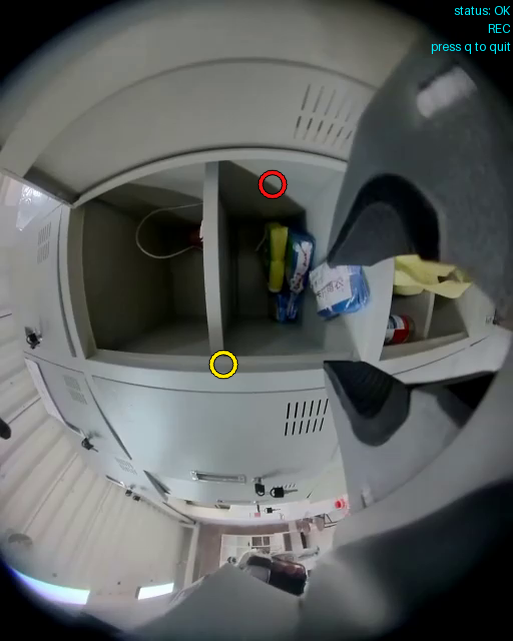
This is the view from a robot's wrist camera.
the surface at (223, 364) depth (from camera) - 0.184 m
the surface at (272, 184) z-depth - 0.232 m
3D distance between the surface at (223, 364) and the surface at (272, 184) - 0.325 m
